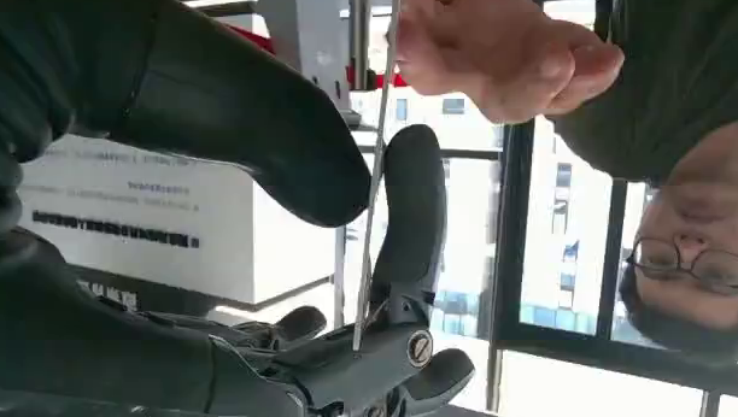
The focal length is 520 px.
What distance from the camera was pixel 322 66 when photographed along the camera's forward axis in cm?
135.3

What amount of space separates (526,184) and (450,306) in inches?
39.18

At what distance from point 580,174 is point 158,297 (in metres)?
2.776

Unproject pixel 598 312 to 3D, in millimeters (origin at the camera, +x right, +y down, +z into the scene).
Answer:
(1396, 634, 3098)

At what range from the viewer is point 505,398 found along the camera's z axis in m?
3.426

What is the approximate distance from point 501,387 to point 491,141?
5.370 ft

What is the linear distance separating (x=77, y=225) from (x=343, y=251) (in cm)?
184.7

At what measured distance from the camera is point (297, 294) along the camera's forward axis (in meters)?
3.465

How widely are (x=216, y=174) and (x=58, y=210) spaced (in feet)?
4.640

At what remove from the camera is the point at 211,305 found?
3.255 metres

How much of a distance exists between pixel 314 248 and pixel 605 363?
1.997 metres

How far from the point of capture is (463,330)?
3549mm

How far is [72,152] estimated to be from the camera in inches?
141.46

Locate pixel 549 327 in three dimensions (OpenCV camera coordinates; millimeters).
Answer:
(1151, 758, 3262)

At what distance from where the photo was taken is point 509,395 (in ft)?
11.207

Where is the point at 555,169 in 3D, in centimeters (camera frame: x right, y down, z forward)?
(114.4, -23.8, 317.4)

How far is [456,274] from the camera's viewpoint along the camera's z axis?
11.665 feet

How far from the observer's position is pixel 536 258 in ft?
10.723
